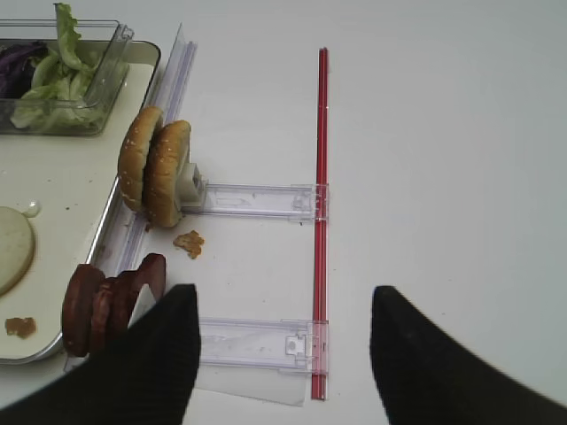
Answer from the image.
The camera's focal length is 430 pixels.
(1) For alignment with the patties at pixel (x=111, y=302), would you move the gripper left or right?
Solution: Left
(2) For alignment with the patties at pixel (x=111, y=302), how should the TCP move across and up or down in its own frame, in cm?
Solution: Left: 11.5 centimeters / down: 9.6 centimeters
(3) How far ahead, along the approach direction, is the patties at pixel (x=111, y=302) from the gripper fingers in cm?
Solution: 14.6 centimeters
